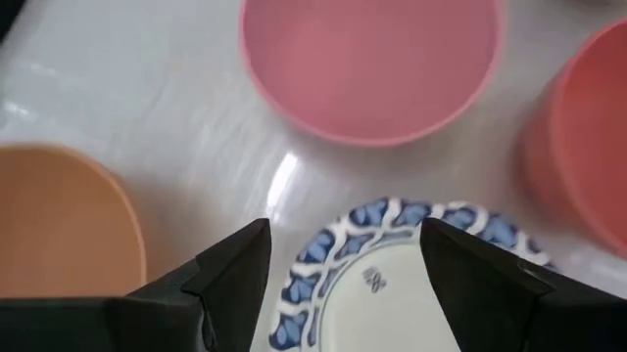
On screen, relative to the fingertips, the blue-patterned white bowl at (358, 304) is lower.
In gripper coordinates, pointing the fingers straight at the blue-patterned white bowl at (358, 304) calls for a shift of 0.021 m to the right and 0.113 m down.
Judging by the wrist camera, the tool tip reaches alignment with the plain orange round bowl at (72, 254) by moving down.
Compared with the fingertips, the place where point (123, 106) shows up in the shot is higher.
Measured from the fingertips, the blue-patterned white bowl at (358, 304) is 0.148 m away.
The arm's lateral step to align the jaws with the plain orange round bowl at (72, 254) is 0.201 m to the left.
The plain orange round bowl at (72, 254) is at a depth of 0.246 m.
